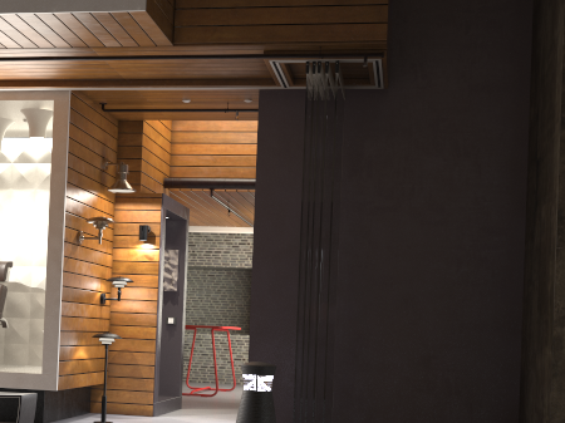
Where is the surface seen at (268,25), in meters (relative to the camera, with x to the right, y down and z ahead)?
(-0.12, -1.38, 8.47)

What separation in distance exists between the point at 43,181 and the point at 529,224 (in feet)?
16.7

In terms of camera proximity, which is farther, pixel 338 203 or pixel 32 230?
pixel 32 230

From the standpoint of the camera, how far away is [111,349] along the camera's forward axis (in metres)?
11.4

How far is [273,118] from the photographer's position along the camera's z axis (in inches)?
387

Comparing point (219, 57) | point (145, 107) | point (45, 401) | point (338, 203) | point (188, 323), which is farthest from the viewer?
point (188, 323)

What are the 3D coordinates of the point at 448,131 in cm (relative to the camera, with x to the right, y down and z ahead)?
(138, -66, 965)

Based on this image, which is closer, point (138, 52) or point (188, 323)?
point (138, 52)

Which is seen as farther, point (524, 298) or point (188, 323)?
point (188, 323)

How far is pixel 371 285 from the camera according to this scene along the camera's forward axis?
31.4 ft

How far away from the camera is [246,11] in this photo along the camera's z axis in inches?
335

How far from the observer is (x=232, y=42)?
334 inches

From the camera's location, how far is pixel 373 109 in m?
9.74

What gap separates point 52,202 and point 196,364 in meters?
9.72

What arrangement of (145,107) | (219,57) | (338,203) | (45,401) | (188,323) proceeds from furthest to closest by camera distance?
1. (188,323)
2. (145,107)
3. (45,401)
4. (338,203)
5. (219,57)

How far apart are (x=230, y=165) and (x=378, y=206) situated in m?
3.56

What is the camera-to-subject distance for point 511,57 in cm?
967

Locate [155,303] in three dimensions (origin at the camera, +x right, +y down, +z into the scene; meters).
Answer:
(-1.31, 0.94, 11.36)

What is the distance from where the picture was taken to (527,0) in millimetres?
9711

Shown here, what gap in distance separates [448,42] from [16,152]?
467 centimetres

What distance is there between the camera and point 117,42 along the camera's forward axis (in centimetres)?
845

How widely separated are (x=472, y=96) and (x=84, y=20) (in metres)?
3.49

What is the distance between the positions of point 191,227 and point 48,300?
8.01 meters
